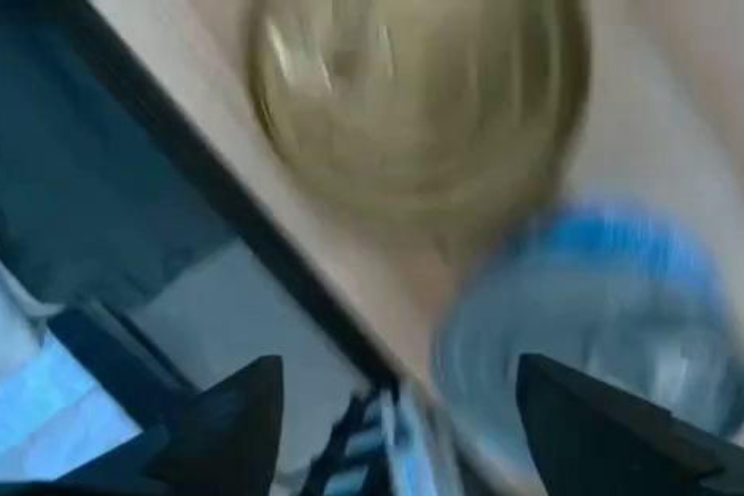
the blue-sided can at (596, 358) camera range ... 152 millimetres
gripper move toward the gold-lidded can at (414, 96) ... right by 3 millimetres, up by 55 millimetres and forward by 42 millimetres
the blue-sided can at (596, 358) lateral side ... right
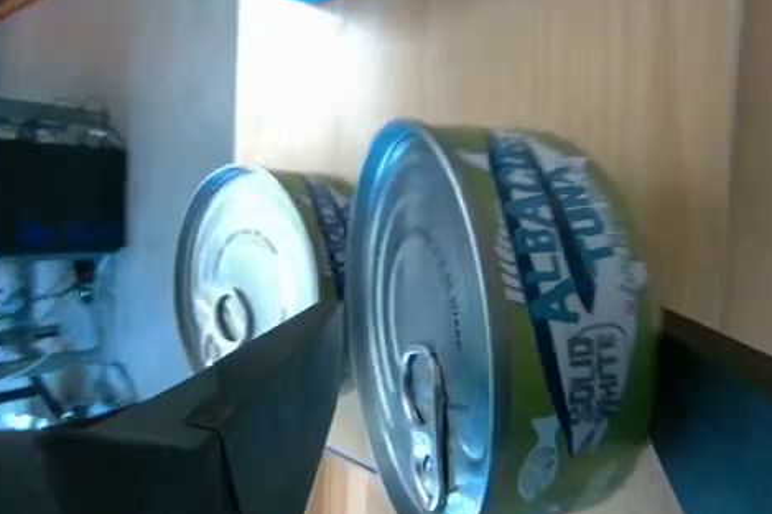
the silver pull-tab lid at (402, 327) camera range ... 108 millimetres
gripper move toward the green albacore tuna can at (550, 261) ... right by 7 millimetres, up by 23 millimetres and back by 20 millimetres
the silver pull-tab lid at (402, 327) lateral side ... left
